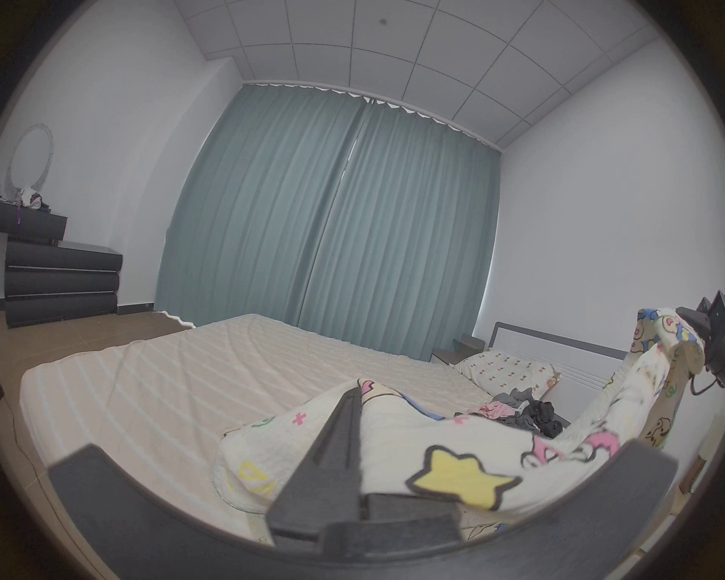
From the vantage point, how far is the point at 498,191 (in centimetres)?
179.4

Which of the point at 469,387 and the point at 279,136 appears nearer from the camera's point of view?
the point at 469,387

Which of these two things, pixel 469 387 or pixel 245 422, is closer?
pixel 245 422

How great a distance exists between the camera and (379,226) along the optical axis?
5.588 ft

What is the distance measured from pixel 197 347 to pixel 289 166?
169.6 cm

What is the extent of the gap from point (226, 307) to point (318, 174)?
1.483 meters

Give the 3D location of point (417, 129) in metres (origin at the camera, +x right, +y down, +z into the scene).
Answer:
(0.616, -1.748, 1.718)

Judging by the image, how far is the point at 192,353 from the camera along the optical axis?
0.583m

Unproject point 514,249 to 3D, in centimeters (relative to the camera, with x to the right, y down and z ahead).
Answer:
(139.6, -36.6, 147.5)

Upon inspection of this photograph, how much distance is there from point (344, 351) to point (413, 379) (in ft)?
1.475

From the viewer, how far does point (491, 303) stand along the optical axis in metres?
1.650

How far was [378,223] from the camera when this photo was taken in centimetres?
170.1

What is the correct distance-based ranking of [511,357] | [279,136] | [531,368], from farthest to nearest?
[279,136]
[511,357]
[531,368]

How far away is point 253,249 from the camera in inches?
62.49

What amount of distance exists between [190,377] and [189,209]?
1.928 metres

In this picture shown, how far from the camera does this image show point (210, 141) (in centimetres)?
149.6

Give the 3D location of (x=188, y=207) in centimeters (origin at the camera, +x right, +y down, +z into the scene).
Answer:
(-175.3, -83.4, 150.0)

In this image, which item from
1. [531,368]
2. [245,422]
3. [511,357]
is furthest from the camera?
[511,357]

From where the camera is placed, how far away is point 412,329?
1.756 meters

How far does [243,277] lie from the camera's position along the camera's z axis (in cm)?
158.3

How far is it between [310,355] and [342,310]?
2.370ft

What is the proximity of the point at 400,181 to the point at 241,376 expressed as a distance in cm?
191.9

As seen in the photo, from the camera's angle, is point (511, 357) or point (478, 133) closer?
point (511, 357)
